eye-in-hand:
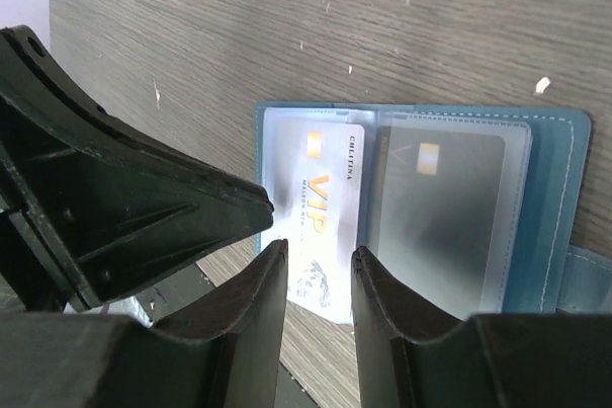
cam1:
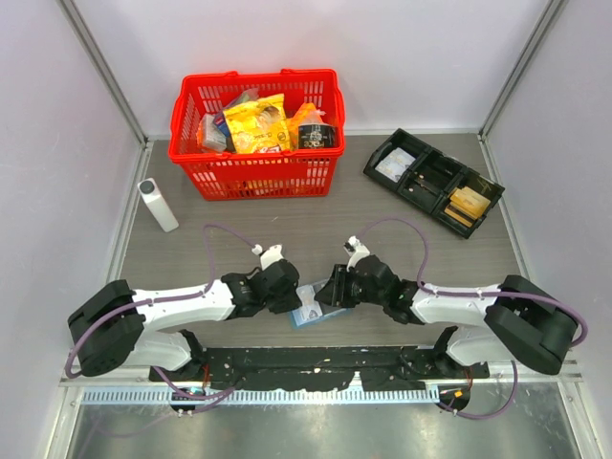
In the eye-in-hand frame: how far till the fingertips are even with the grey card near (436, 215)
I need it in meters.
0.009 m
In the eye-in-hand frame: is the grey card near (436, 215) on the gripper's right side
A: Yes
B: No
A
